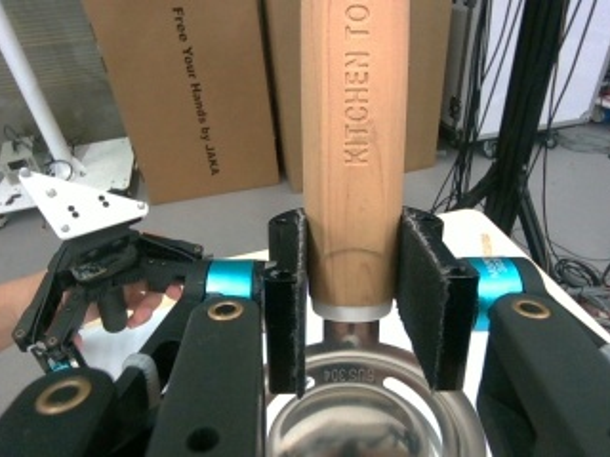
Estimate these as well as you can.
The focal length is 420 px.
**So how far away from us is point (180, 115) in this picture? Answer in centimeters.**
183.3 cm

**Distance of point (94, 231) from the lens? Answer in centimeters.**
32.2 cm

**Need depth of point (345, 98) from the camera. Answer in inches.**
3.6 in

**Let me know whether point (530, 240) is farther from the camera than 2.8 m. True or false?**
false

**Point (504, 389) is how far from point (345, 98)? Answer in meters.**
0.065 m

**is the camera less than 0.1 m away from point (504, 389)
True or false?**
true

